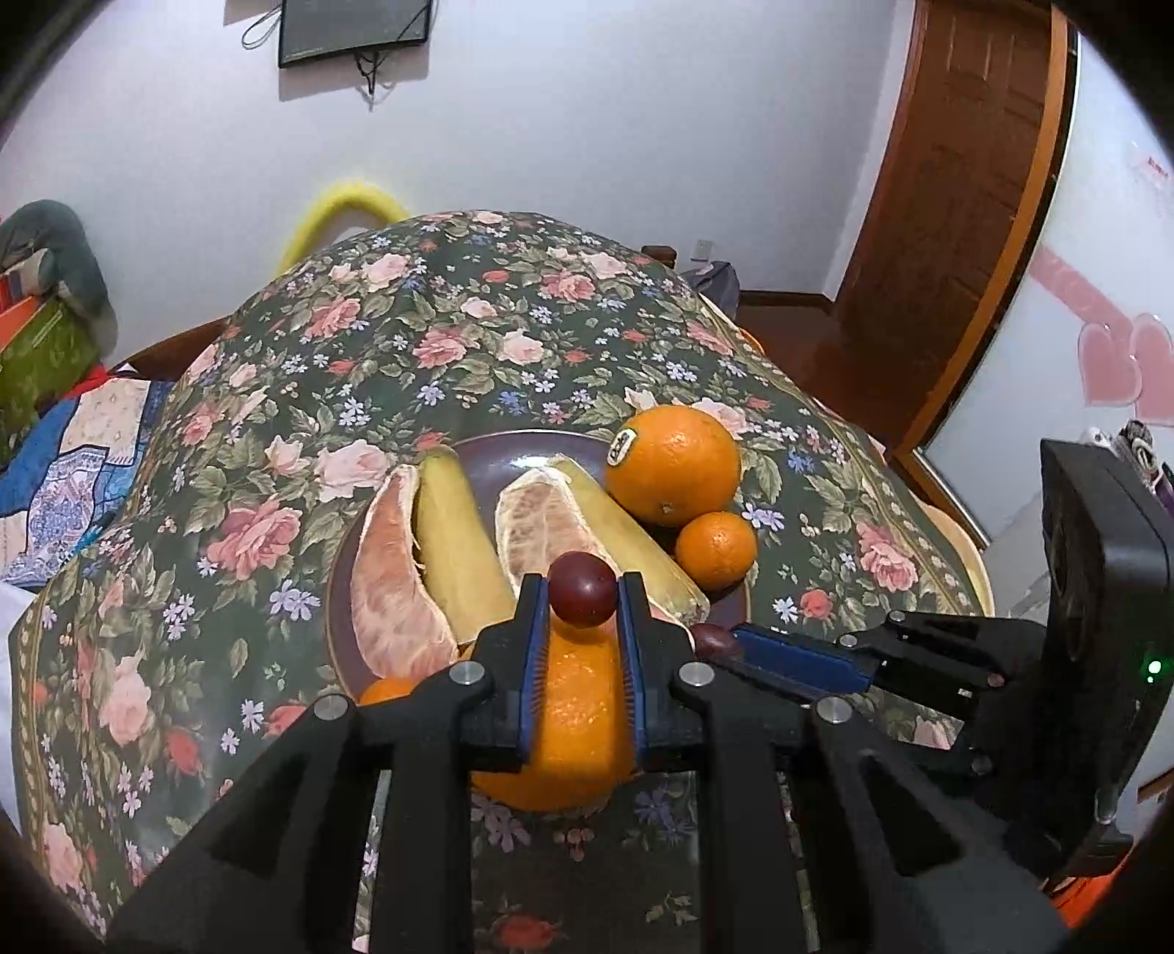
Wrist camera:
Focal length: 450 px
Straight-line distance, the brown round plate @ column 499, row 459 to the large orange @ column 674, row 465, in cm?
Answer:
10.4 centimeters.
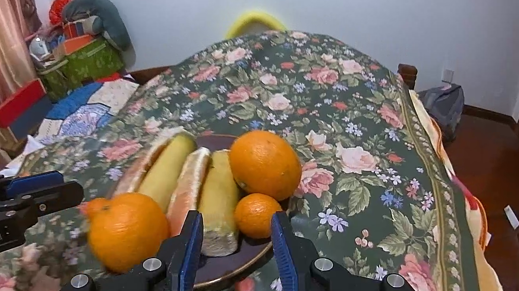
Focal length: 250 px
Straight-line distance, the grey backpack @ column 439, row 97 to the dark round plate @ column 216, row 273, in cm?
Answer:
138.2 centimeters.
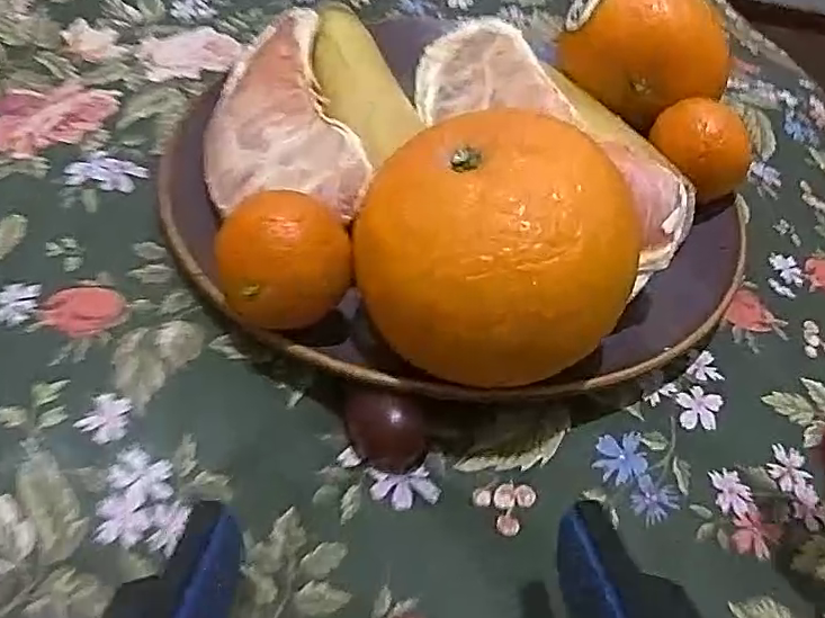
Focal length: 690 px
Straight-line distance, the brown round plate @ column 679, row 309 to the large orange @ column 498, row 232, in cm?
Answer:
8.1 centimeters.
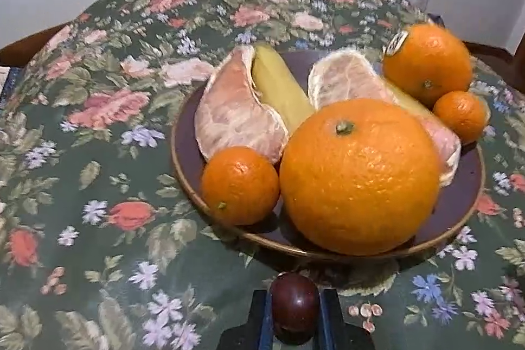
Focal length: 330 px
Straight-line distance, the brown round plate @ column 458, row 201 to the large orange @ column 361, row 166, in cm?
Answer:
8.7 centimeters.
